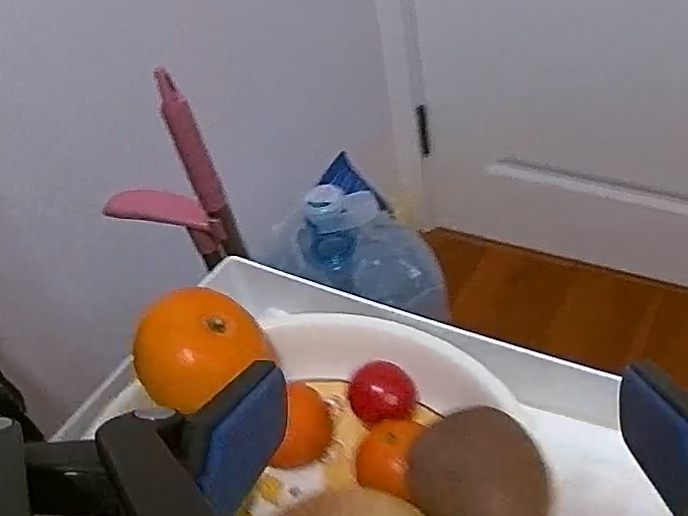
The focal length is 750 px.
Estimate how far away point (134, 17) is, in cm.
84.7
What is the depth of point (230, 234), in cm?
56.3
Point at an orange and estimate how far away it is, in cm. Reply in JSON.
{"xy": [199, 340], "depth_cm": 28.6}
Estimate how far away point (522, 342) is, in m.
1.382
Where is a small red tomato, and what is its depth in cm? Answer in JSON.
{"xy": [378, 390], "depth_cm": 31.0}
